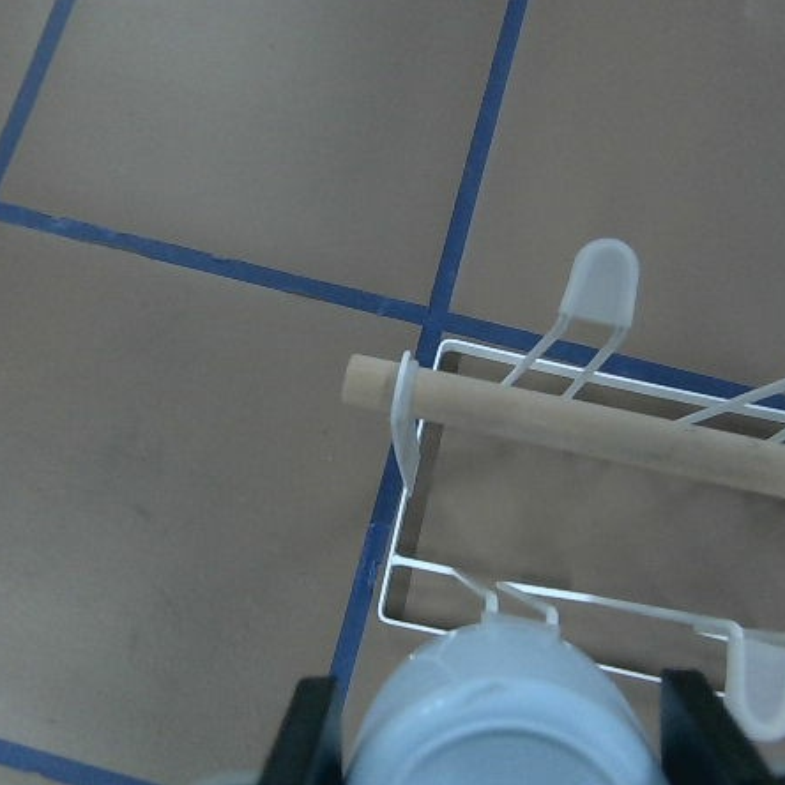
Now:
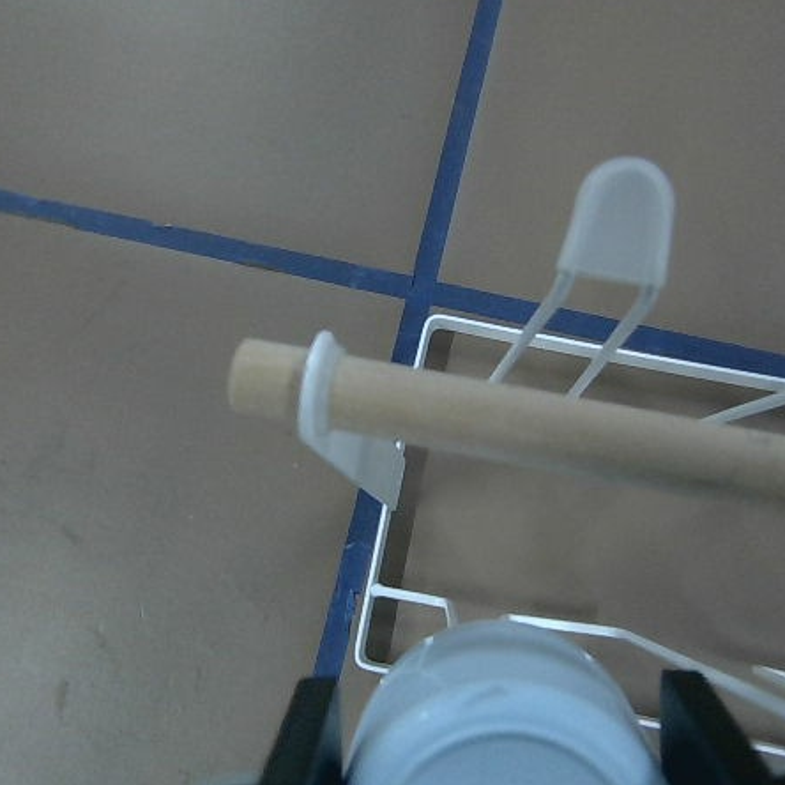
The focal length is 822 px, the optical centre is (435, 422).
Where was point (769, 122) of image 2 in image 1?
[718, 193]
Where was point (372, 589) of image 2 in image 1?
[392, 559]
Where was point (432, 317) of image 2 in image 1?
[445, 341]
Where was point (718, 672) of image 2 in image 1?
[667, 628]
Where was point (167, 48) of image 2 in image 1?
[226, 111]
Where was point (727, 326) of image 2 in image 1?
[681, 355]
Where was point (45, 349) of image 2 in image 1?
[121, 357]
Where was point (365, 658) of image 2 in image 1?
[384, 615]
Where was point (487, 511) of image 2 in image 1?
[485, 499]
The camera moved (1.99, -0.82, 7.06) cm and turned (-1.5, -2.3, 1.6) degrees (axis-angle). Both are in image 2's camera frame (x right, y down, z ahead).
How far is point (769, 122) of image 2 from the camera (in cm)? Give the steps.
Match in image 1: (718, 193)
Lens distortion: small
With the camera's turn undone = (718, 193) rotated by (1.5, 2.3, -1.6) degrees = (751, 158)
Disparity in y = 158 - 122 = 36 px
Pixels from centre = 158 - 422 = -264 px
Depth = (focal length × move down - pixels from centre × move ahead) / disparity = (822 × (-0.82) - (-264) × 7.06) / 36 = (-674.04 - (-1863.84)) / 36 = 1189.8 / 36 = 33.0 cm
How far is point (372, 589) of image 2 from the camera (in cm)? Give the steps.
Match in image 1: (392, 559)
Lens distortion: small
With the camera's turn undone = (392, 559) rotated by (1.5, 2.3, -1.6) degrees = (429, 538)
Disparity in x = 429 - 372 = 57 px
Pixels from centre = 429 - 435 = -6 px
Depth = (focal length × move right - pixels from centre × move ahead) / disparity = (822 × 1.99 - (-6) × 7.06) / 57 = (1635.78 - (-42.36)) / 57 = 1678.14 / 57 = 29.4 cm
